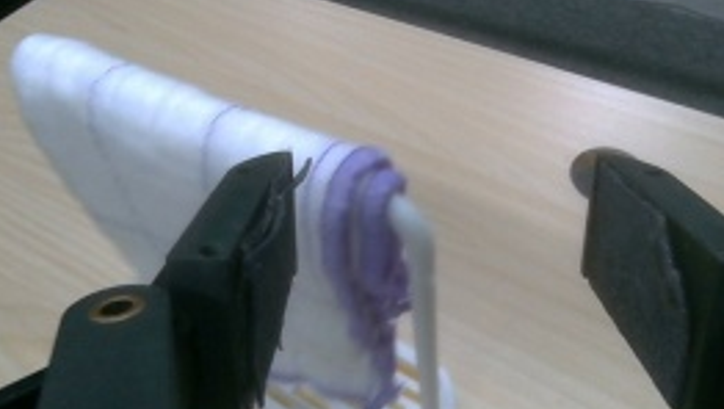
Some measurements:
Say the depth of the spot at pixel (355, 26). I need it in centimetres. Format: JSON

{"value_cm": 49.7}

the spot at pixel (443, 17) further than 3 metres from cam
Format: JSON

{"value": false}

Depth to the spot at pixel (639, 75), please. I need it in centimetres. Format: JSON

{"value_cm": 128.5}

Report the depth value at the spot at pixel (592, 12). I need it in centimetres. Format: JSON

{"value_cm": 142.4}

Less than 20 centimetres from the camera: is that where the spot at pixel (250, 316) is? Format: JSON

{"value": true}

